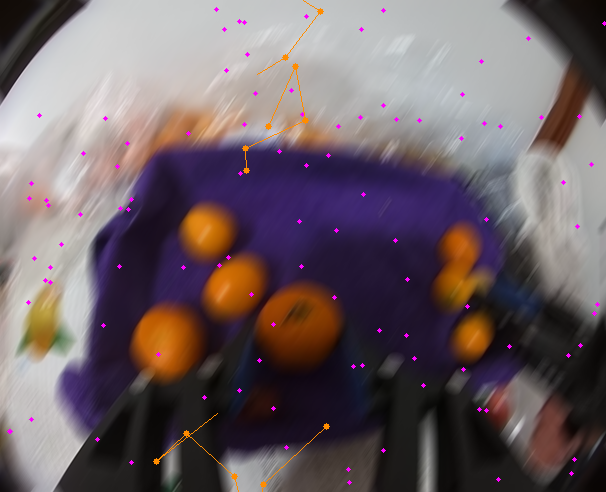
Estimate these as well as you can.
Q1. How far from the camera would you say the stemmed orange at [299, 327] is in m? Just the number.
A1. 0.098

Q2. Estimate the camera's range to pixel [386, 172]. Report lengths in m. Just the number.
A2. 0.203

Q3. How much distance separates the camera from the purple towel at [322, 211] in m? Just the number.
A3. 0.190

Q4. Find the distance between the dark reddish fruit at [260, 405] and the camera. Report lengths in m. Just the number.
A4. 0.094

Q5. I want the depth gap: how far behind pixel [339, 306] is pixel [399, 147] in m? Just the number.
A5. 0.066

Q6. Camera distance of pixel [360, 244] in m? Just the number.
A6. 0.178

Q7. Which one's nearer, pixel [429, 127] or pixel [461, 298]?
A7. pixel [461, 298]

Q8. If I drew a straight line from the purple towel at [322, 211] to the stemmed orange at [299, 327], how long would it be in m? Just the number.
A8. 0.117

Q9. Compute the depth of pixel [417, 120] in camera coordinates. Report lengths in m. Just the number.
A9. 0.200

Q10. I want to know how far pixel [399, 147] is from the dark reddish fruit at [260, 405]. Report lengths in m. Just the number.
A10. 0.260

